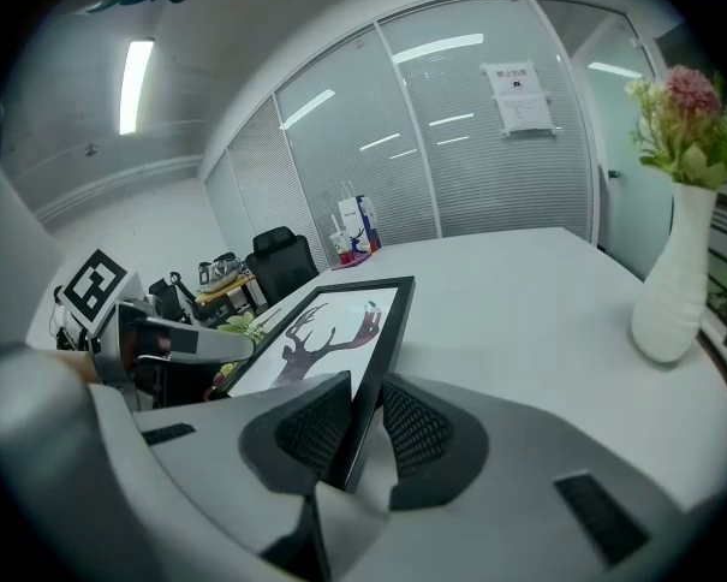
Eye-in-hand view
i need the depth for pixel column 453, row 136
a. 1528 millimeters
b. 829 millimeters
b.
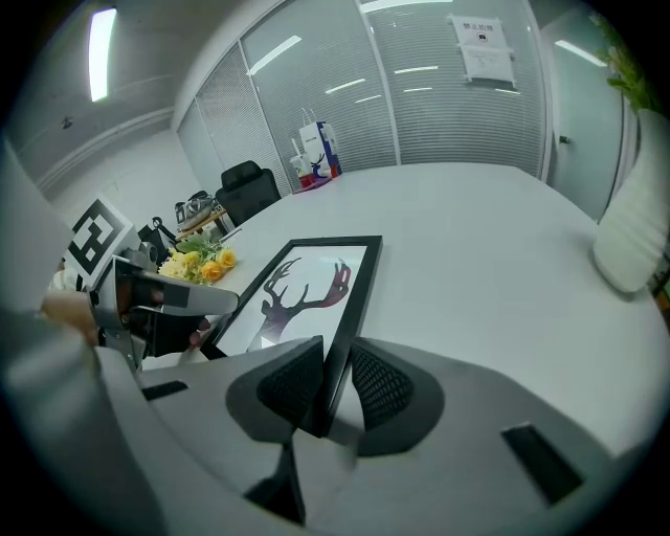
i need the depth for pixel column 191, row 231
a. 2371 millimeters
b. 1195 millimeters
b.
